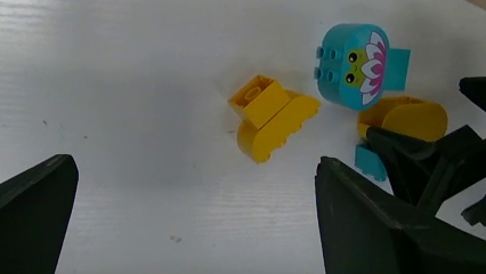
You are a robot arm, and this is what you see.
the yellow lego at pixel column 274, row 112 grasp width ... 5.4 centimeters
